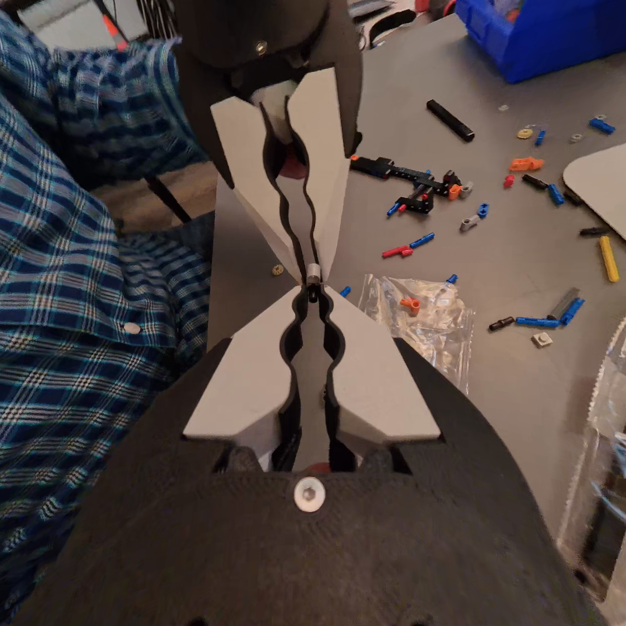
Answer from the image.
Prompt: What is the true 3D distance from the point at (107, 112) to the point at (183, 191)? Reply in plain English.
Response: approx 193.1 cm

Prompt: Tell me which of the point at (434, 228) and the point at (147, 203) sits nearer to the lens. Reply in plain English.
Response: Closer: the point at (434, 228)

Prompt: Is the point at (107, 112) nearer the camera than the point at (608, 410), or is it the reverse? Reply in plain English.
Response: The point at (608, 410) is nearer.

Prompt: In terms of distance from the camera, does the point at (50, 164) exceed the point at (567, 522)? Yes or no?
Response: Yes

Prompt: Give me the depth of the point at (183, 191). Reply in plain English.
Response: Around 186.9 cm.

